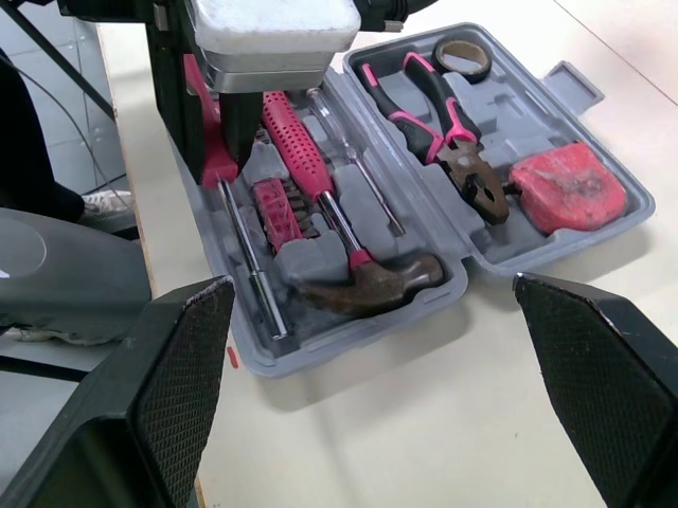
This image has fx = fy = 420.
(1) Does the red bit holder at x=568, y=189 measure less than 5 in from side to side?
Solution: yes
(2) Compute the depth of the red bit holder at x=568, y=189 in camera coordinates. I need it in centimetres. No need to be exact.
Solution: That's 24 cm.
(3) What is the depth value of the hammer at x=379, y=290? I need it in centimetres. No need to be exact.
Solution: It's 21 cm away.
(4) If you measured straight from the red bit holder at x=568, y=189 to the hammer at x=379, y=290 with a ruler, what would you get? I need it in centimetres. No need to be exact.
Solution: Roughly 13 cm in a straight line.
